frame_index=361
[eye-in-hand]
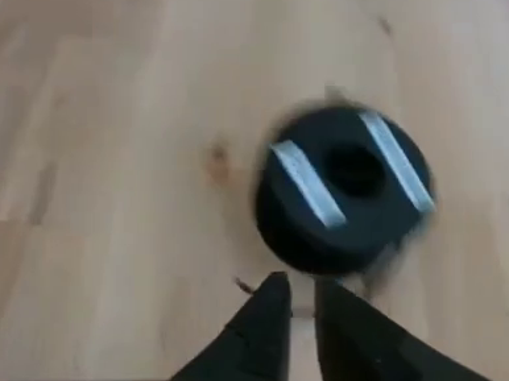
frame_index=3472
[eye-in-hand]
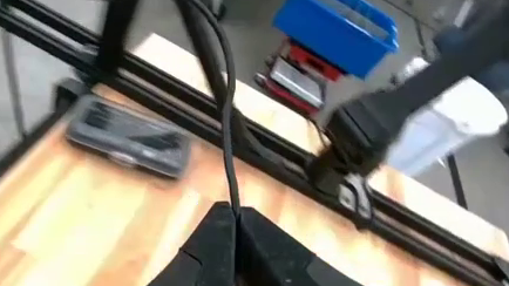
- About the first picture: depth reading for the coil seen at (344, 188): 16.2 centimetres
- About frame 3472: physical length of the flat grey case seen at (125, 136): 15.1 centimetres
